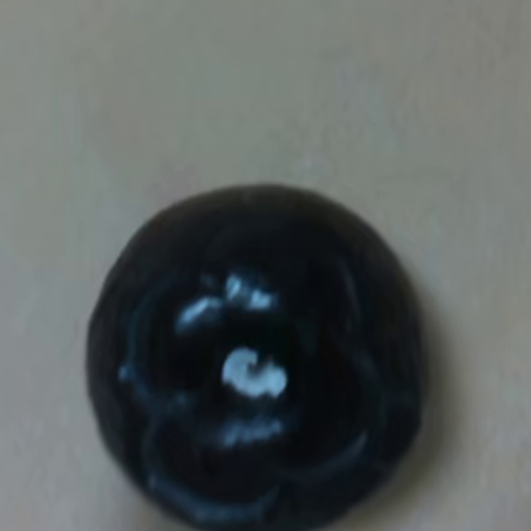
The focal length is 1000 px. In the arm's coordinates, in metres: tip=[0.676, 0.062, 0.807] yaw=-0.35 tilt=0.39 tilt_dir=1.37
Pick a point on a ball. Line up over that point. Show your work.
Ball: at (258, 360)
Where the gripper would land: (268, 378)
Error right in the image ≈ -0.002 m
Error up in the image ≈ 0.002 m
Image right, in the arm's axes = (cos(yaw), sin(yaw)) = (cos(-0.35), sin(-0.35)) = (0.939, -0.343)
Image up, in the arm's axes = (-sin(yaw), cos(yaw)) = (0.343, 0.939)
Move = error right * image right + error up * image up = -0.002 * (0.939, -0.343) + 0.002 * (0.343, 0.939) = (-0.001, 0.003) m
Target = tip + move = (0.676, 0.062) + (-0.001, 0.003) = (0.675, 0.065) m
Length of the move = sqrt((-0.001)^2 + 0.003^2) = 0.003 m
Lined up before moving (within 0.02 m)? 0.003 < 0.02, so yes
